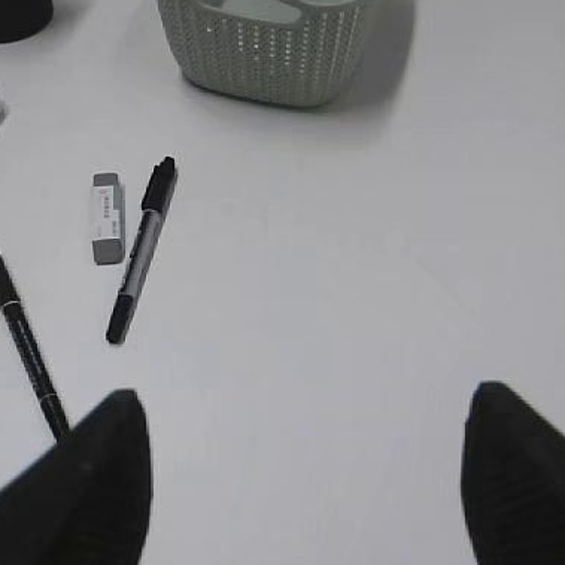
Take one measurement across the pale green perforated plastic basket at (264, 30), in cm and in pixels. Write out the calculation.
Real size ≈ 13.3 cm
Opposite edges: (166, 33), (367, 33)
Apparent size = 367 − 166 = 201 px
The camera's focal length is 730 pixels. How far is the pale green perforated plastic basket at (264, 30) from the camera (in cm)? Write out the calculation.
Distance from the camera = focal length × real size / apparent size = 730 × 13.3 / 201 = 48.3 cm
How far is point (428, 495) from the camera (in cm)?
34.9
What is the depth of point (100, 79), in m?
0.52
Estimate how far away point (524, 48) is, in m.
0.58
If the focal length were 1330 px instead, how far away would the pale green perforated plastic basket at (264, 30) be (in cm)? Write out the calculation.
Distance from the camera = focal length × real size / apparent size = 1330 × 13.3 / 201 = 88.0 cm
